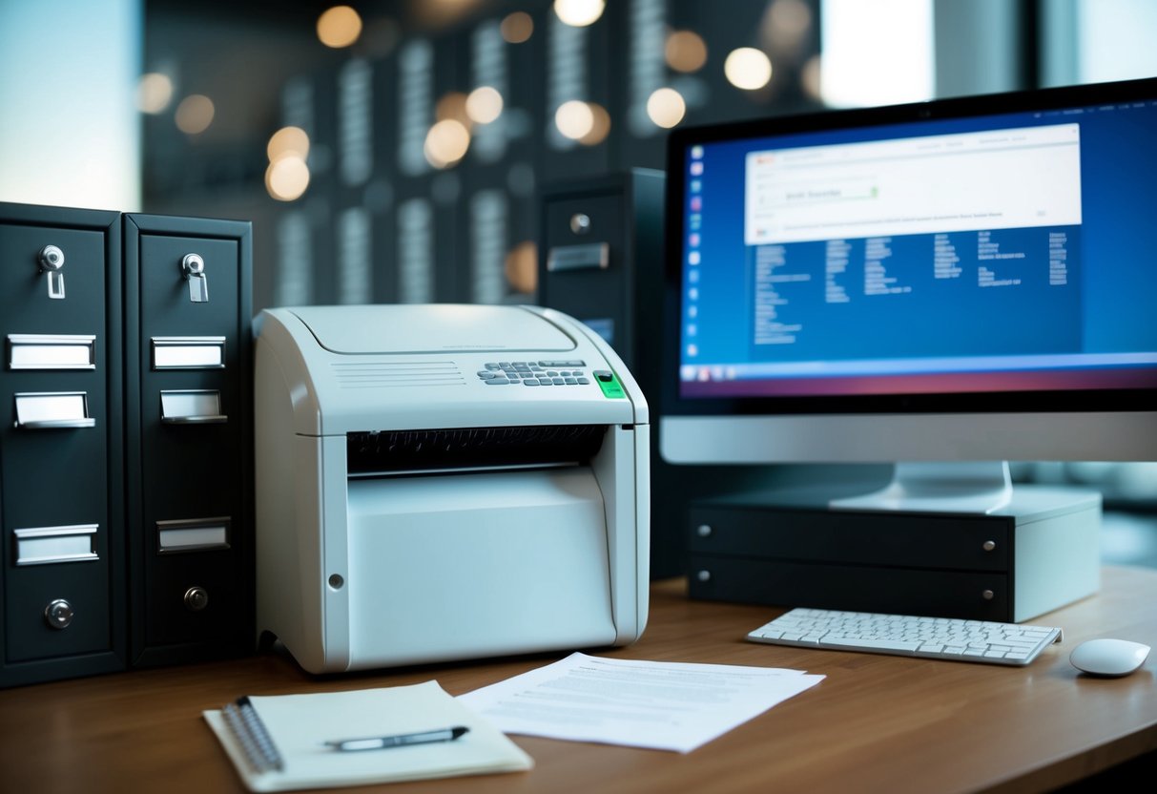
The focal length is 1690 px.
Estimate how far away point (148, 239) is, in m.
1.523
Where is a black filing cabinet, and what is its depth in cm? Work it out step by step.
Position in the image: (188, 436)
Edge pixels: (188, 218), (191, 658)
Span in pixels = sqrt((191 - 188)^2 + (658 - 218)^2) = 440 px
True span ≈ 40.3 cm
Distance = focal length * true span / span in pixels = 1690 * 40.3 / 440 = 154.8 cm
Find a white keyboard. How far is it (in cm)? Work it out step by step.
Position in the image: (910, 637)
Edge pixels: (750, 632), (1058, 641)
Span in pixels = sqrt((1058 - 750)^2 + (641 - 632)^2) = 308 px
True span ≈ 28.2 cm
Distance = focal length * true span / span in pixels = 1690 * 28.2 / 308 = 154.7 cm
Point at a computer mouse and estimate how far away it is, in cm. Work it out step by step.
Position in the image: (1108, 657)
Edge pixels: (1069, 658), (1147, 656)
Span in pixels = sqrt((1147 - 1069)^2 + (658 - 656)^2) = 78 px
True span ≈ 6.6 cm
Distance = focal length * true span / span in pixels = 1690 * 6.6 / 78 = 143.0 cm
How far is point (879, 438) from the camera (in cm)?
175.4
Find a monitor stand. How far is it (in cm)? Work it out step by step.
Position in the image: (939, 489)
Edge pixels: (832, 500), (1010, 482)
Span in pixels = sqrt((1010 - 832)^2 + (500 - 482)^2) = 179 px
True span ≈ 19.2 cm
Distance = focal length * true span / span in pixels = 1690 * 19.2 / 179 = 181.3 cm
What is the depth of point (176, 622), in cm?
153.3
